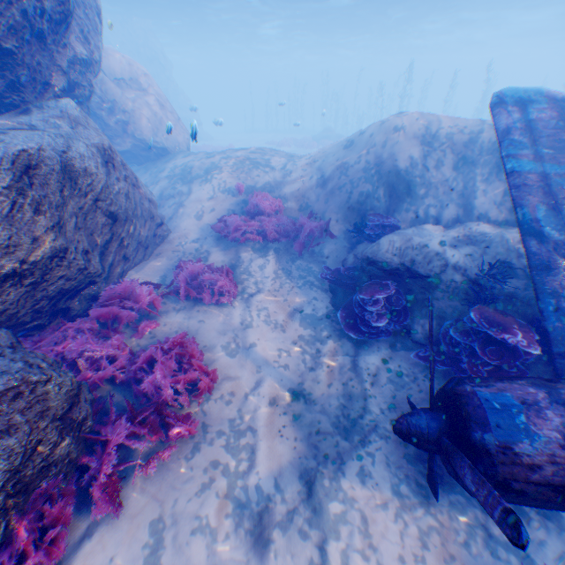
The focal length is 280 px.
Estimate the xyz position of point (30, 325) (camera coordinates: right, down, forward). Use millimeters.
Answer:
(-3990, 678, 4473)

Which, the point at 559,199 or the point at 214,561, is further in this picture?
the point at 559,199

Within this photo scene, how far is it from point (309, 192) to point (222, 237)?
3.38 m

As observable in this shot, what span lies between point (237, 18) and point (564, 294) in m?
43.4

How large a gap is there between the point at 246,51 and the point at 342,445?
6646 cm

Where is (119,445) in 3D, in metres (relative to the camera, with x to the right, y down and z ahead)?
(-2.11, 2.11, 3.65)

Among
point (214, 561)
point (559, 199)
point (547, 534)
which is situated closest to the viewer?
point (214, 561)

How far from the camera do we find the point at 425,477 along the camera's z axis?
3.90m

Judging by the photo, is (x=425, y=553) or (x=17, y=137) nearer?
(x=425, y=553)

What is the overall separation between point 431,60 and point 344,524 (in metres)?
86.5

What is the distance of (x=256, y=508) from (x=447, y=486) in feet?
8.40

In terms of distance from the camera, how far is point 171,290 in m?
6.49

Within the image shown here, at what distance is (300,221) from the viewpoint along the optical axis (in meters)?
8.44

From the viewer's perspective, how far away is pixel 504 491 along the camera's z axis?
3.00 meters

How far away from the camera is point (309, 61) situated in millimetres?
63500

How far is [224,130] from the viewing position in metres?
57.6

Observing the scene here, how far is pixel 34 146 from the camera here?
385 cm

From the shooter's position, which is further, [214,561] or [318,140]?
[318,140]

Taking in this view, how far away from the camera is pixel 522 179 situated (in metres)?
5.19

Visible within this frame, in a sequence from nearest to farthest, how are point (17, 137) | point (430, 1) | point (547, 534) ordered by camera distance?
point (547, 534) → point (17, 137) → point (430, 1)

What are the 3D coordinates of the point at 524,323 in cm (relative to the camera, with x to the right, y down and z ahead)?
(399, 68, 466)

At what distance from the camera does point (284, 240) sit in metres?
8.10

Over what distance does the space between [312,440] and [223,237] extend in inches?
246
